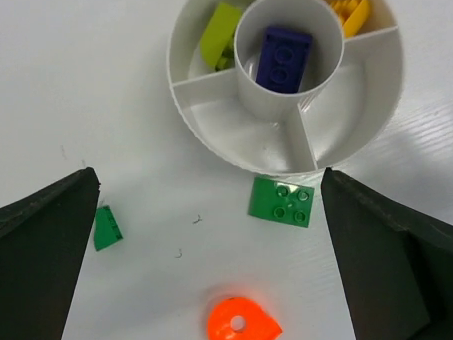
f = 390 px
What width must the gripper clear to close on the square green brick located at column 283, row 203, in centimeters? Answer in a sentence.
It measures about 2.9 centimeters.
Whats the length of the square green brick located at column 283, row 203
Use centimeters. Answer in a sentence.
My estimate is 4.6 centimeters.
